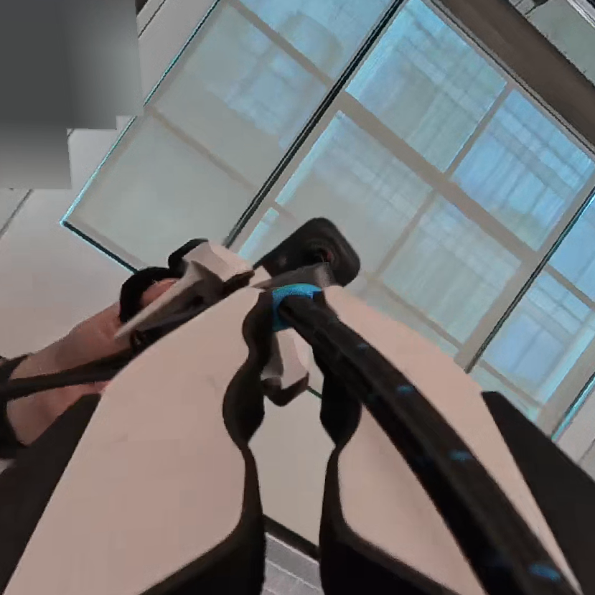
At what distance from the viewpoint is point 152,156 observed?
292.7cm

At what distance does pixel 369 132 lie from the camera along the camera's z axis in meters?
3.12

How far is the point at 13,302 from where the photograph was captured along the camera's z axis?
278.3 cm

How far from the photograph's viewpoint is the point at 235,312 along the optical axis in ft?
0.38

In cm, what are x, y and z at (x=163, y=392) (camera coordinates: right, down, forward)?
(-2.2, 1.6, 9.5)

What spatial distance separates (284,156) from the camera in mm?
3049

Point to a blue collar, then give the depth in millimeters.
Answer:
(293, 296), 128 millimeters

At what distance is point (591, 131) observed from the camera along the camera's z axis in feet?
10.74

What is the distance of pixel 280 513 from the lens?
122.84 inches

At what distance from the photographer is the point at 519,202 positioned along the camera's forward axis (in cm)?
331.7

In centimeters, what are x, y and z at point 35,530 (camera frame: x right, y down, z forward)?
(-3.3, 3.0, 7.1)
